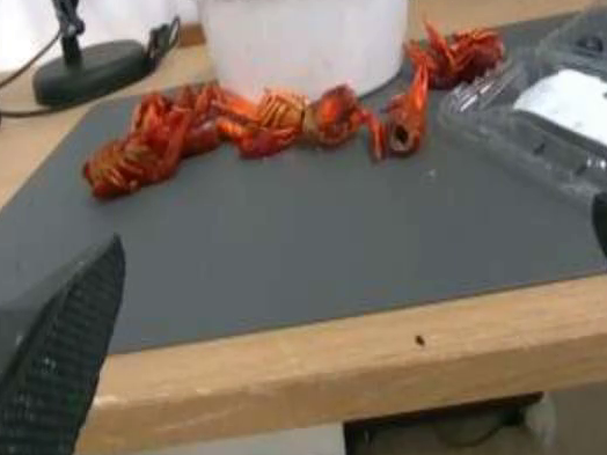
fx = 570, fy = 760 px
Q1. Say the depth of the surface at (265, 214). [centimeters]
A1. 37.3 centimeters

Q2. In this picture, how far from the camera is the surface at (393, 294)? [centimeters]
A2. 28.5 centimeters

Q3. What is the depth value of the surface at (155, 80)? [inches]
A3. 27.6 inches

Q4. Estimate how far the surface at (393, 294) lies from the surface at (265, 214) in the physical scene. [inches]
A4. 4.6 inches

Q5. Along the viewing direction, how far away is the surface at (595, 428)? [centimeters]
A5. 128.1 centimeters

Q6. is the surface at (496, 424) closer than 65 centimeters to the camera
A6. no

